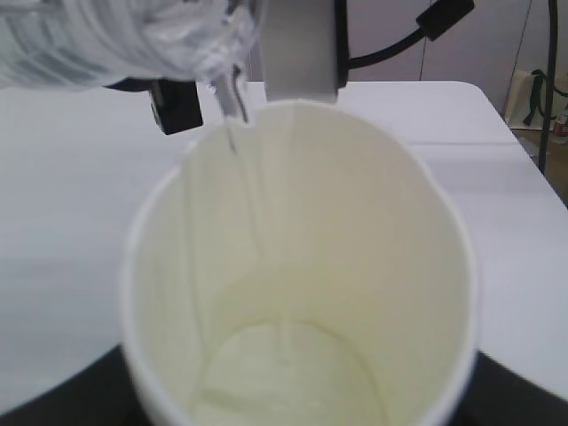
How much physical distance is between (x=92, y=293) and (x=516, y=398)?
239mm

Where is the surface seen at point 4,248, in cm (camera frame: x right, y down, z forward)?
(-18.5, 3.3, 29.2)

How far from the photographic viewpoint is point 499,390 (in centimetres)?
6.9

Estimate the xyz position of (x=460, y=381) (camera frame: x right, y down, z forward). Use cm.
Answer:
(2.9, 3.0, 7.2)

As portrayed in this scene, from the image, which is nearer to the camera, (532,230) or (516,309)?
(516,309)

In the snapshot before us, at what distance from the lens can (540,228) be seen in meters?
0.29

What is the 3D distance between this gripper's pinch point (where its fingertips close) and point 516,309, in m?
0.17

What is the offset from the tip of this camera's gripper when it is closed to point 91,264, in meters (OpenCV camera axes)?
(-0.123, 0.006, 0.154)

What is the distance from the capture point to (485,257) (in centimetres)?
26.4

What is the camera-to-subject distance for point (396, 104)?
0.46 meters

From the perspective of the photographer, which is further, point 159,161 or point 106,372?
point 159,161

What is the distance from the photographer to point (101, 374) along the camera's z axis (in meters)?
0.07

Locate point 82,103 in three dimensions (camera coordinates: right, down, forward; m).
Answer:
(-0.231, -0.109, 0.504)

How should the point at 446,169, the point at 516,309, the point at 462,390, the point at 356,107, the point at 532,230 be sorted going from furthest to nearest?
the point at 356,107 > the point at 446,169 > the point at 532,230 > the point at 516,309 > the point at 462,390

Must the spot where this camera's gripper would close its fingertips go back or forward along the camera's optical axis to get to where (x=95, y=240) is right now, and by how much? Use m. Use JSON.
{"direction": "forward", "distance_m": 0.173}

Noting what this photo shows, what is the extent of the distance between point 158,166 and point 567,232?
306mm

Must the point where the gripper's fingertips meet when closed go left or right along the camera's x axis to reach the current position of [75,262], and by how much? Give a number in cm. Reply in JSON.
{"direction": "left", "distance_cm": 13.4}

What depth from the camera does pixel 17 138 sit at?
1.415ft

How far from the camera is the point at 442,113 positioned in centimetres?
44.1

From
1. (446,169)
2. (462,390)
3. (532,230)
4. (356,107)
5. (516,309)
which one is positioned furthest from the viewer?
(356,107)

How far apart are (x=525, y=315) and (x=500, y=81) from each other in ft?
6.00

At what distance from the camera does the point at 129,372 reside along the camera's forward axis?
7.6 cm

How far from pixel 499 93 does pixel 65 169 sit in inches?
73.25

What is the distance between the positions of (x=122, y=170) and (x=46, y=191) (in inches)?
2.29

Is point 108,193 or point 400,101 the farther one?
point 400,101

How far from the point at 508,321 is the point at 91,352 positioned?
0.21m

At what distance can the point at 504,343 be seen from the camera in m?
0.21
